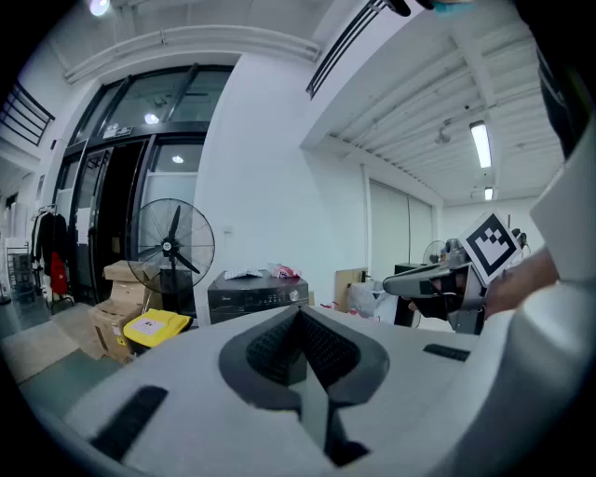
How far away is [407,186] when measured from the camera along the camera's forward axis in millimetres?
2767

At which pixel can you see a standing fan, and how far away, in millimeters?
(172, 247), 933 millimeters

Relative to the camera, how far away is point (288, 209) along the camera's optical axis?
1.634m

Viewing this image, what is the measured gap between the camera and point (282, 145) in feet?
5.315

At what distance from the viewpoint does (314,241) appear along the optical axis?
5.726 feet

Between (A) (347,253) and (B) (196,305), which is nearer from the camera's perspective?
(B) (196,305)

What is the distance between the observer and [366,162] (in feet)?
7.053

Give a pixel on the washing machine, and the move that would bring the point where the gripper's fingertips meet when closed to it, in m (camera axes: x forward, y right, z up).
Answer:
(258, 299), offset (0.630, -0.229, -0.295)

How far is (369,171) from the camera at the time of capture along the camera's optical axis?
2.249 m

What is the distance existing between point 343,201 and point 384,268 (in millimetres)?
1558

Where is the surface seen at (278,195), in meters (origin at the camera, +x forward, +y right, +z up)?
(1.597, -0.220, 0.499)

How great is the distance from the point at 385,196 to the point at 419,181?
4.878ft

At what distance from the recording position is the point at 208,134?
129.0 centimetres

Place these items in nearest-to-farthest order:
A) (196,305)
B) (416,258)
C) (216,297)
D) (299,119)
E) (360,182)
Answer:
(216,297) → (196,305) → (299,119) → (360,182) → (416,258)

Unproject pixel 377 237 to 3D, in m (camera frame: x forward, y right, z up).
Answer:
(2.359, 1.451, 0.012)

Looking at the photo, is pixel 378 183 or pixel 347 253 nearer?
pixel 347 253

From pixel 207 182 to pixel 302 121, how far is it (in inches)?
62.33

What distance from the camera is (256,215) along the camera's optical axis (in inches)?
59.21

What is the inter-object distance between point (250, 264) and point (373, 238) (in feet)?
6.741
